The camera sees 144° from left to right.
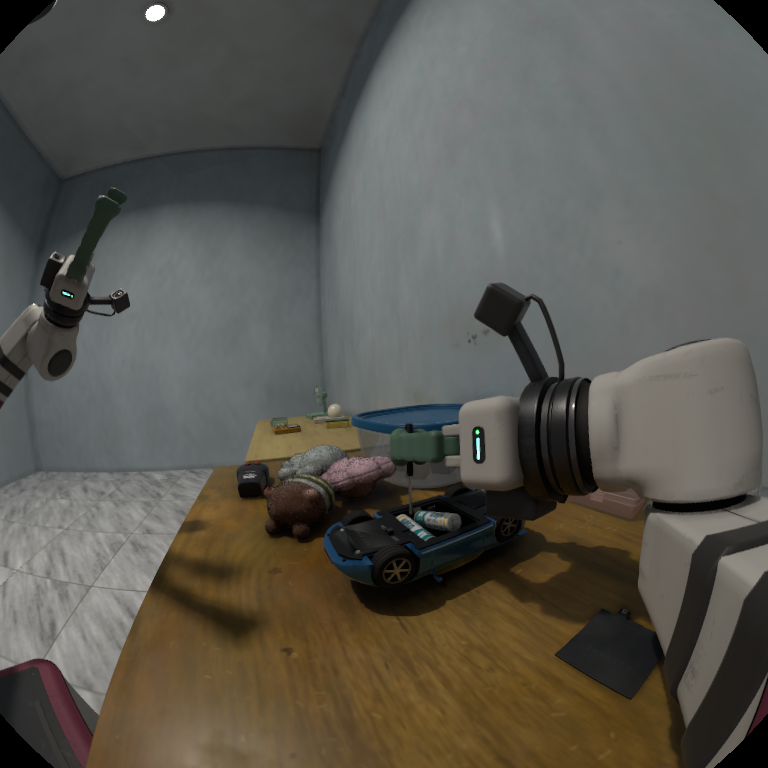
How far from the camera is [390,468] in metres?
0.397

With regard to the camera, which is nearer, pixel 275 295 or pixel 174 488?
pixel 174 488

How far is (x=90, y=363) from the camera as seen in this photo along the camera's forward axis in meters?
1.492

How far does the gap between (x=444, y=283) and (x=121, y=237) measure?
2500 mm

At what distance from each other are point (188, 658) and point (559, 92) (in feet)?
2.488

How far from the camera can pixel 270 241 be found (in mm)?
1993

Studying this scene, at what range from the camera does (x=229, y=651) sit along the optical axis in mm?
120

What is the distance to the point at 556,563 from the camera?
0.194 metres

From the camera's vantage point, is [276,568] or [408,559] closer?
[408,559]

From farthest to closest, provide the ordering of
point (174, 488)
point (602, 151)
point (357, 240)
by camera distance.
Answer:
point (174, 488)
point (357, 240)
point (602, 151)

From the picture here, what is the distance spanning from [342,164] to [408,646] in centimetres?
195.8

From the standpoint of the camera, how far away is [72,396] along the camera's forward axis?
1.423 metres

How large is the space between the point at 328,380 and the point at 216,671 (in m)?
1.953

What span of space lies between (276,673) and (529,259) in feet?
1.849

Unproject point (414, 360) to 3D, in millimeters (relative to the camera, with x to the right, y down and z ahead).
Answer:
(84, -65, 836)

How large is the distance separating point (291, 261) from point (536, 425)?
89.15 inches

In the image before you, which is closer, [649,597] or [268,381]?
[649,597]

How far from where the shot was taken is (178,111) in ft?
3.949

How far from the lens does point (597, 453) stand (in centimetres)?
10.6

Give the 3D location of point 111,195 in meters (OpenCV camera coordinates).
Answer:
(-0.346, -0.239, 0.221)

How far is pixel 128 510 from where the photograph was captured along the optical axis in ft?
3.368

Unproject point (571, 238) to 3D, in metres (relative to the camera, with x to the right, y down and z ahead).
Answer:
(0.265, -0.206, 0.340)

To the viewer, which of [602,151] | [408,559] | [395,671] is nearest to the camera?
[395,671]
